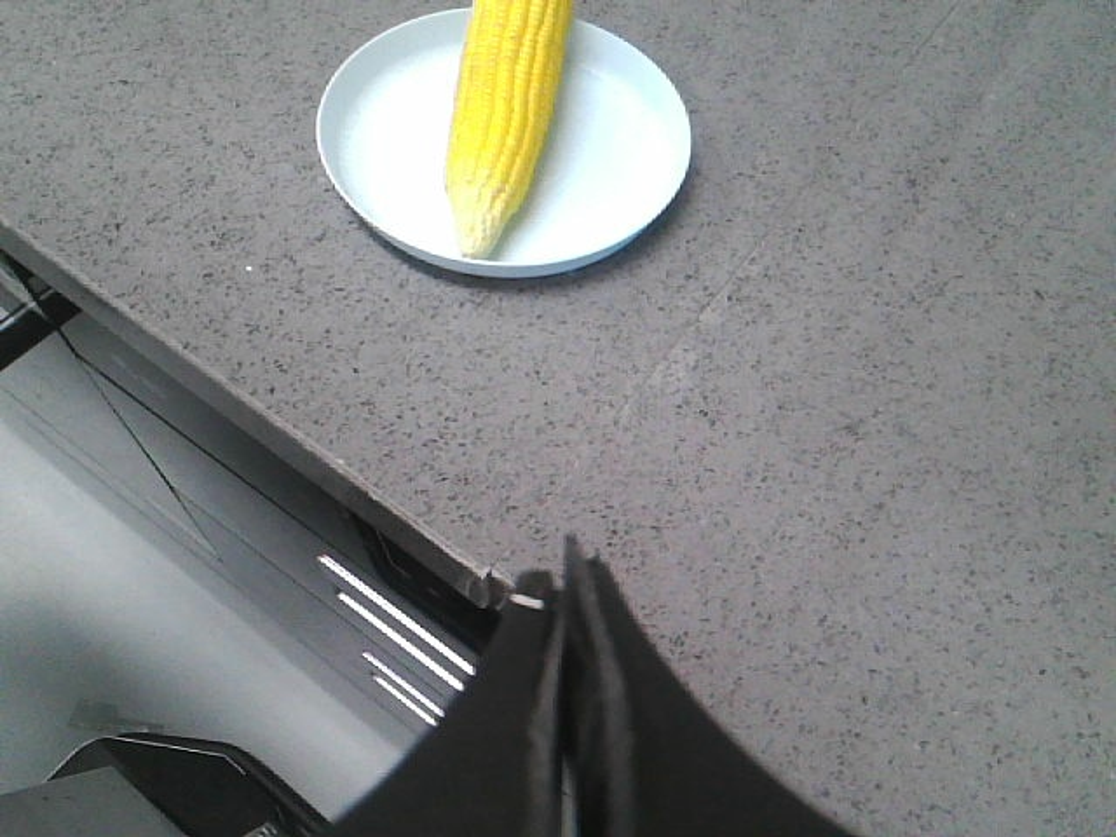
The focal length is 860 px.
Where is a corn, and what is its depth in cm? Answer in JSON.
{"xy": [513, 53], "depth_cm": 40.4}
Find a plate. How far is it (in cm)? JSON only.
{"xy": [614, 164], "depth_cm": 44.2}
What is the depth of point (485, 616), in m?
0.360
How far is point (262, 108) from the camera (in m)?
0.450
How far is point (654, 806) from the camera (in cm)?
6.4
